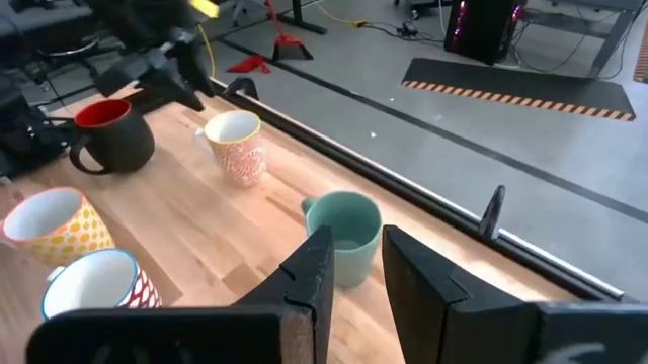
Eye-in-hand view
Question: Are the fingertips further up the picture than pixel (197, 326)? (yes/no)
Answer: yes

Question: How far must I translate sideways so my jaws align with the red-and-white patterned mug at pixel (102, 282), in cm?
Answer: 25.5 cm left

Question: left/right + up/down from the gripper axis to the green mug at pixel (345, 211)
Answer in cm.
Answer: 0.8 cm right, 12.8 cm down

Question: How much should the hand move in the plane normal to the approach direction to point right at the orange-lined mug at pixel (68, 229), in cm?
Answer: 31.7 cm left, 12.9 cm down

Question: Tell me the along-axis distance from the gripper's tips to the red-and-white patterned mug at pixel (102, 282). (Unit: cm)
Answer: 19.3 cm

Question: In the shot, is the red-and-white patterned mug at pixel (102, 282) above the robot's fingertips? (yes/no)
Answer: no

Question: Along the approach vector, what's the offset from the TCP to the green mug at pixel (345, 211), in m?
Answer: 0.288 m

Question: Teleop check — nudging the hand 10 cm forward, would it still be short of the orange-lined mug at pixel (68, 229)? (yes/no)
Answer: yes

